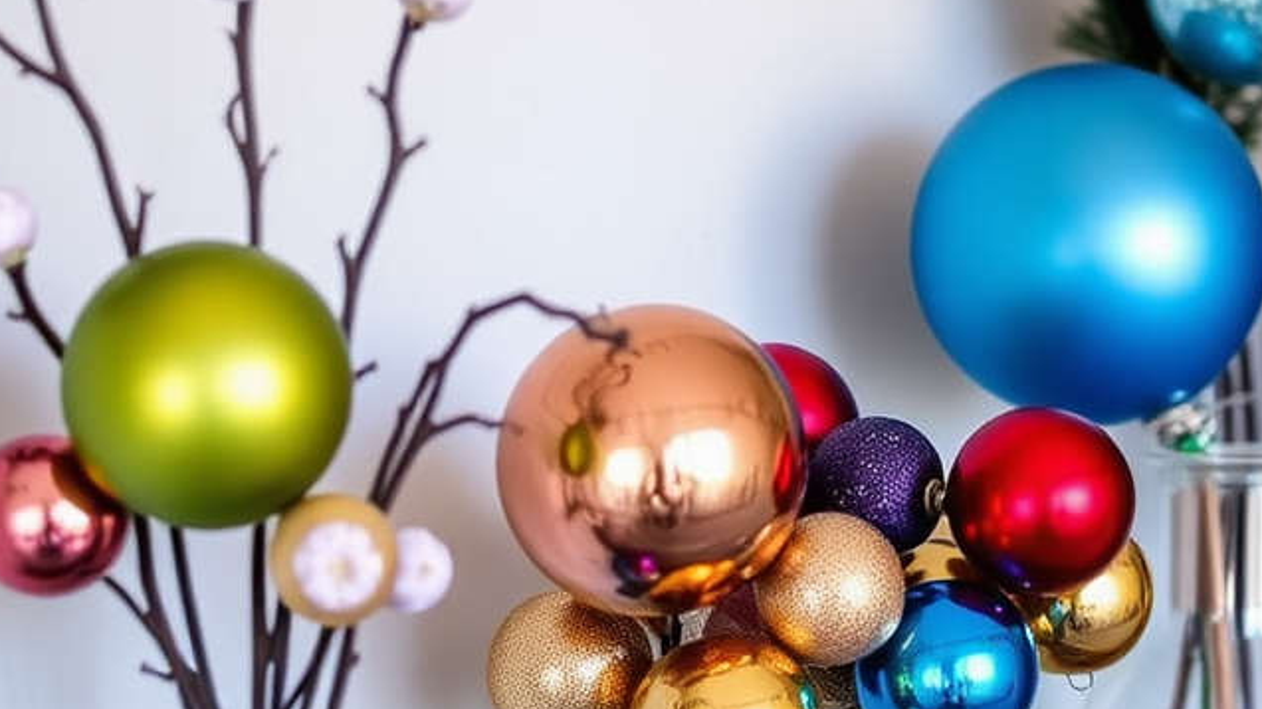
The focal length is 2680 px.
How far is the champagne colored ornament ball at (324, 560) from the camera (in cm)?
61.6
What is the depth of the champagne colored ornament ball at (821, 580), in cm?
76.0
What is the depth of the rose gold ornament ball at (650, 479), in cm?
68.8
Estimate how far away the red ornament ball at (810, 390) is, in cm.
84.5
